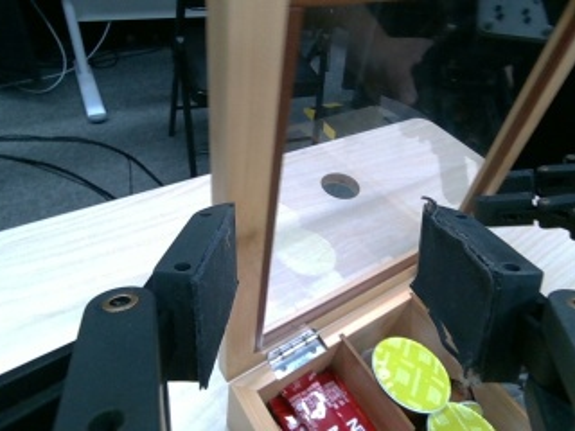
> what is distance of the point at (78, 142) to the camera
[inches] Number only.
57.6
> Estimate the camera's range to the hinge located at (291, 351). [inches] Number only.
9.8
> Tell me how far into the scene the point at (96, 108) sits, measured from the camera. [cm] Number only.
157.6
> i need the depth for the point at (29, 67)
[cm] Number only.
148.8
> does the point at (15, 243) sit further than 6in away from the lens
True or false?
True
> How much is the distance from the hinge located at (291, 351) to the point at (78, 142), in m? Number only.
1.486
